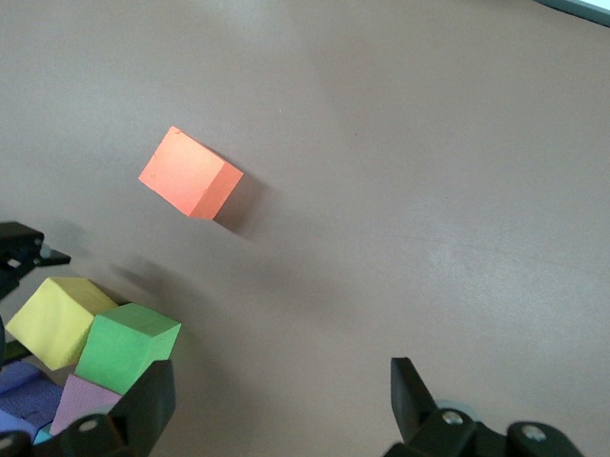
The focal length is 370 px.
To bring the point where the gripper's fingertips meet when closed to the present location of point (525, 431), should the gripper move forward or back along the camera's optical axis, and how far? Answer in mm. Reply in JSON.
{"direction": "back", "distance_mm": 68}

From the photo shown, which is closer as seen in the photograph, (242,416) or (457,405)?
(457,405)

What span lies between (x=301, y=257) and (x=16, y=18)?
1.414 feet

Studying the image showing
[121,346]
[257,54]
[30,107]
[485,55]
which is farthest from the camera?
[30,107]

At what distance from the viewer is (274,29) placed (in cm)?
38.2

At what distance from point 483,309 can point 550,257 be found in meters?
0.078

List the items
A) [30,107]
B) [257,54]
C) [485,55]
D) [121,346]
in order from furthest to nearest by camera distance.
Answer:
[30,107], [257,54], [485,55], [121,346]

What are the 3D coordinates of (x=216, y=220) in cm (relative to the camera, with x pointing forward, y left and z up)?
(38.4, 9.4, 1.0)

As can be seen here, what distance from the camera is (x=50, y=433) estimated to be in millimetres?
340

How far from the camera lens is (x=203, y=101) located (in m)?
0.391

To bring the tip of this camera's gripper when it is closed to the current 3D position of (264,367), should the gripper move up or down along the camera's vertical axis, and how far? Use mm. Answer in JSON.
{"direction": "down", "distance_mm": 79}

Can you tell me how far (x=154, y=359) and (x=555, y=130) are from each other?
43.6cm

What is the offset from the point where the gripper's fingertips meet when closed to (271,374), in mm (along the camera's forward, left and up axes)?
(209, 26, -87)

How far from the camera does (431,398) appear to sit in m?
0.117

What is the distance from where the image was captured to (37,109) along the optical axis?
1.370 ft

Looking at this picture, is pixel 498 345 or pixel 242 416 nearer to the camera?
pixel 498 345

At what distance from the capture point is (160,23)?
1.312ft

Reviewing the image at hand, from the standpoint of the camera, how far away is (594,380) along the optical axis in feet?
1.092

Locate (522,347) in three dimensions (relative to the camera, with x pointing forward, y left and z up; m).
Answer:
(0.341, -0.201, -0.110)

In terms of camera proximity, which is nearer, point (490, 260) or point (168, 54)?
point (490, 260)

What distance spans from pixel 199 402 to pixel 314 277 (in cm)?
17.8

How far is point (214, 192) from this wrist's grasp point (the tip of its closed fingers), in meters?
0.217

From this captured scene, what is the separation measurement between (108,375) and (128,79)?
0.307 meters

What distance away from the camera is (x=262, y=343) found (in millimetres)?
375

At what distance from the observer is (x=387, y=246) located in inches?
14.20

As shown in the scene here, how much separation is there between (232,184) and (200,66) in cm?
13.7

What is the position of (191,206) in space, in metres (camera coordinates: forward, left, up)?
(0.325, 0.103, 0.021)
